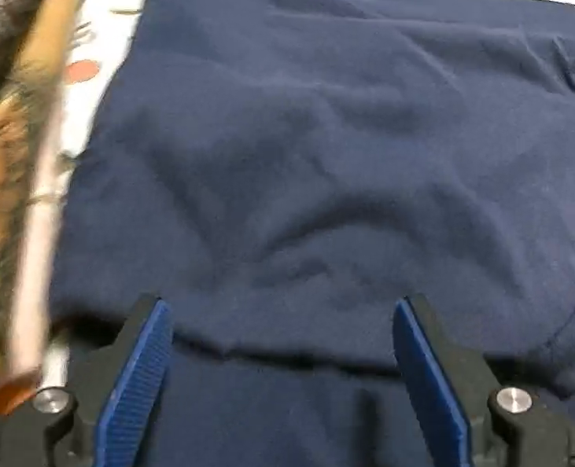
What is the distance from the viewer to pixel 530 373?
0.148 meters

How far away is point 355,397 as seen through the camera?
0.456 feet

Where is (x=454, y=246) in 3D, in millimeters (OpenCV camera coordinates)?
(63, 6, 176)

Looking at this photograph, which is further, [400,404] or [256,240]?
[256,240]

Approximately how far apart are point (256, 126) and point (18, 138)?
0.087 meters

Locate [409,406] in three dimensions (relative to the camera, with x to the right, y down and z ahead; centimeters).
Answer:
(3.7, 5.4, 13.9)

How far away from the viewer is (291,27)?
0.784 feet

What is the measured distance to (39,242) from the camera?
0.496ft

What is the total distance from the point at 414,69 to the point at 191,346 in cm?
16.4

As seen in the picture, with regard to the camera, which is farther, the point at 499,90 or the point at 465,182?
the point at 499,90

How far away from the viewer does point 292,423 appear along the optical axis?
0.132 meters

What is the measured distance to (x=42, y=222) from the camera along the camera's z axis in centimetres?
15.6

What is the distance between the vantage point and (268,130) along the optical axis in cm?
17.9

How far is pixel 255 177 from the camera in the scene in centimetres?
17.7

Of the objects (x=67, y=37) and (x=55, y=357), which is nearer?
(x=55, y=357)

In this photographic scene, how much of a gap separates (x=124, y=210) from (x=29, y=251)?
1.45 inches

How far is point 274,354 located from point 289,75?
130 mm
